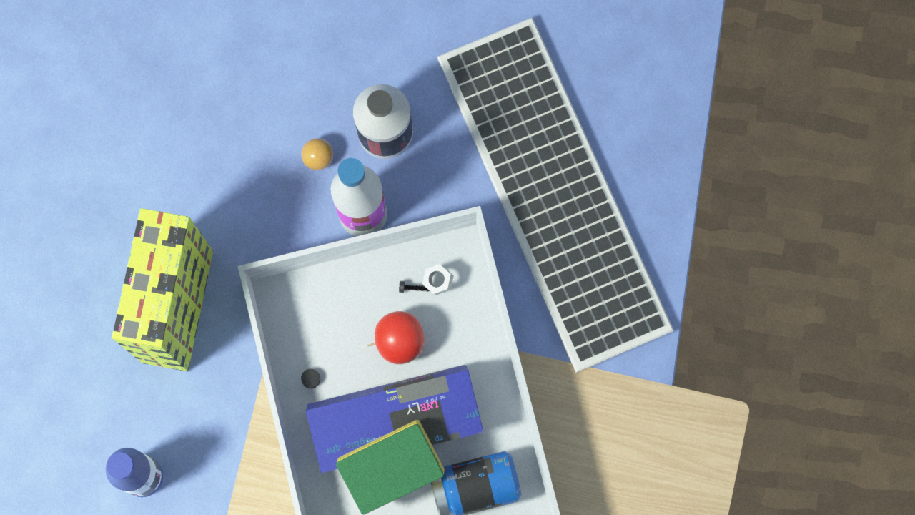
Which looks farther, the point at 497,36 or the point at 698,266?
the point at 698,266

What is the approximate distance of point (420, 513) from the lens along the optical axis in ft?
7.905

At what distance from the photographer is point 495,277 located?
2390 mm

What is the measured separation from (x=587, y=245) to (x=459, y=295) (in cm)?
16.9

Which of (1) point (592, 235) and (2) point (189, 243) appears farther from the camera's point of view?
(1) point (592, 235)

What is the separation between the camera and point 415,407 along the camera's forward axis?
2.358m

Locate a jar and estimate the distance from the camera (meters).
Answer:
[477, 485], 2.353 meters

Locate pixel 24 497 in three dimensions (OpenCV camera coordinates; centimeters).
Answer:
(-52.5, 29.1, 242.4)

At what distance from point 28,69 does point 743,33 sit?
1404 millimetres

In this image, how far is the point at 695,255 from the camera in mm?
3387

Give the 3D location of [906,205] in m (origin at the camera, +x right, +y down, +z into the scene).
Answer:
(0.763, -0.088, 3.399)

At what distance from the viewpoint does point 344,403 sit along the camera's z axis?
2.354m

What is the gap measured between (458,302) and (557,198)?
17.7 centimetres

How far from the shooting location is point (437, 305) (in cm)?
245.8

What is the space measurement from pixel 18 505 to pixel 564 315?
27.63 inches

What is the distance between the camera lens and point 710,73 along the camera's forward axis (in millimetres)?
2513

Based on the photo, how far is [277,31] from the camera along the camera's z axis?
2.531 m

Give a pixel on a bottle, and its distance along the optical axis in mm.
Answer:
(383,121), 2383 mm
